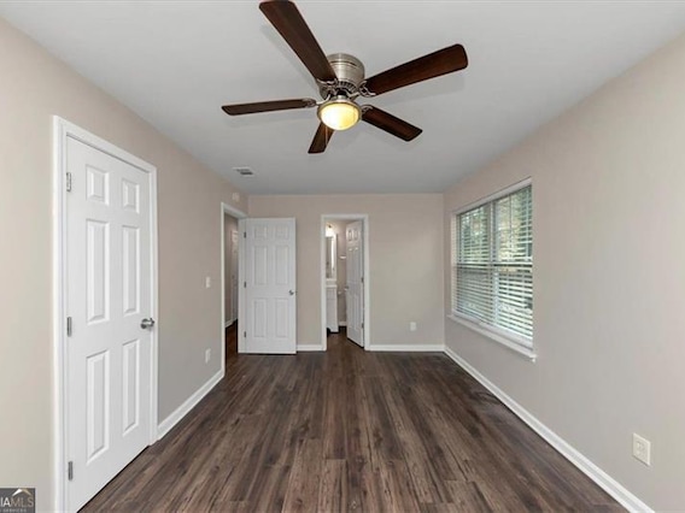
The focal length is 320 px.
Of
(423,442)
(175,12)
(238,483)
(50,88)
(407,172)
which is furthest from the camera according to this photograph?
(407,172)

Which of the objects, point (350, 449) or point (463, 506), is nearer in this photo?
point (463, 506)

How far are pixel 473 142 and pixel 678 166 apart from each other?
147cm

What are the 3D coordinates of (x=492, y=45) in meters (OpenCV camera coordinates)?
(0.71, -1.00, 1.51)

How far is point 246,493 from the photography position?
6.16 feet

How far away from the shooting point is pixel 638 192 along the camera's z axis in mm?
1671

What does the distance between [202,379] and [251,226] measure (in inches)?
87.7

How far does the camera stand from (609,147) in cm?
184

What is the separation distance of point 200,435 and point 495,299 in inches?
118

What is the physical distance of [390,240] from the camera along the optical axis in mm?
4843

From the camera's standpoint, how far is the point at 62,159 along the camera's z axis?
1.64m

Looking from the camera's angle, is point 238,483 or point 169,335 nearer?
point 238,483

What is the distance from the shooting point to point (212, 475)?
6.68 feet

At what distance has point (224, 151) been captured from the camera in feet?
9.54

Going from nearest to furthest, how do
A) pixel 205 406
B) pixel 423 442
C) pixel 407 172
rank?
pixel 423 442, pixel 205 406, pixel 407 172

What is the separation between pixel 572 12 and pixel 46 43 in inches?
92.1

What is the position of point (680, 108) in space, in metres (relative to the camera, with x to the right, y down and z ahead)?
(1.55, -0.68, 1.46)

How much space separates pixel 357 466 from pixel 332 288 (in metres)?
3.89

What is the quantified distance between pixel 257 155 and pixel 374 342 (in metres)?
3.15

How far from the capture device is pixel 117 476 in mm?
2025

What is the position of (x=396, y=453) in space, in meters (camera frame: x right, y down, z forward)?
(0.37, 1.37, 2.23)

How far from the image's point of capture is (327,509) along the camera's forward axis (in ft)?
5.67

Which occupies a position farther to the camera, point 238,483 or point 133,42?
point 238,483
